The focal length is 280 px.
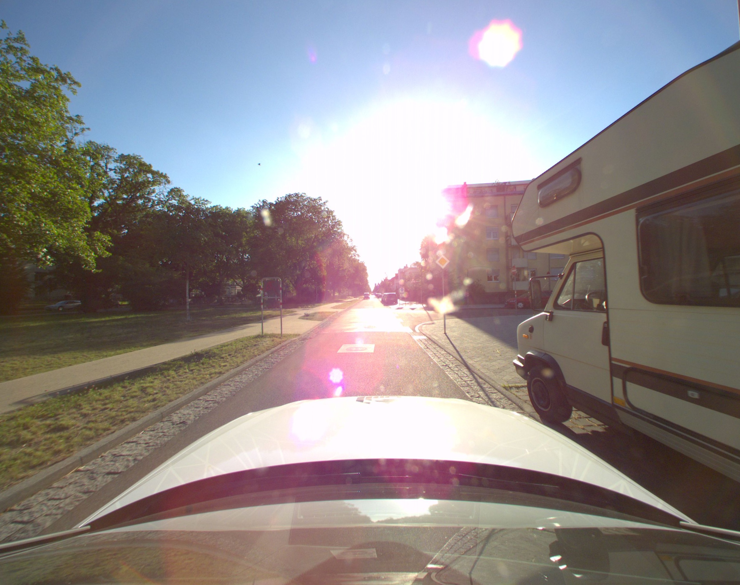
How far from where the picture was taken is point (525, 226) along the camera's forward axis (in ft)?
10.8

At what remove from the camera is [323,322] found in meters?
16.1

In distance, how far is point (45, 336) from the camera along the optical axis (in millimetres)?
9364

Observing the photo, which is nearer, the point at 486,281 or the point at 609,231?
the point at 609,231

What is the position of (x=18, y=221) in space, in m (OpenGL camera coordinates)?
(-18.83, 3.62, -14.62)

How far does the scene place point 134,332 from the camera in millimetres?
10036

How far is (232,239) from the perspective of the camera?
1794 inches

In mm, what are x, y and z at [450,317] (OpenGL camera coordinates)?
(4661, -1630, -17062)

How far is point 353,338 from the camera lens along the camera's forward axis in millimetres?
9799

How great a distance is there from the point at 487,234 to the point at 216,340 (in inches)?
1336

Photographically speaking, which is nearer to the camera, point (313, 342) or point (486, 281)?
point (313, 342)

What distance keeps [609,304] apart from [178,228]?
55.7ft

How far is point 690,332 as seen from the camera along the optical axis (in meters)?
1.63

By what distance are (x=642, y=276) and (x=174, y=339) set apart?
1175cm

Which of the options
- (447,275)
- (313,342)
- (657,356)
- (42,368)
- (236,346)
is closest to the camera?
(657,356)

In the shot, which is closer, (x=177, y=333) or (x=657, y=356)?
(x=657, y=356)

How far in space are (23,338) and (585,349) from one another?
15.0 metres

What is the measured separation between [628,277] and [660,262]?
0.61 ft

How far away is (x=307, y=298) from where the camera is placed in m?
42.7

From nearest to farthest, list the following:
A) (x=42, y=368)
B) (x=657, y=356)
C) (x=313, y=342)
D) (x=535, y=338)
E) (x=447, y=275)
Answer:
1. (x=657, y=356)
2. (x=535, y=338)
3. (x=42, y=368)
4. (x=313, y=342)
5. (x=447, y=275)

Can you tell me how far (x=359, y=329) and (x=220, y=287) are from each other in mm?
48283

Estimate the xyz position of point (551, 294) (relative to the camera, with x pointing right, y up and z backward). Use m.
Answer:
(2.06, -0.04, -3.24)

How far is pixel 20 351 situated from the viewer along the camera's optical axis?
670 centimetres
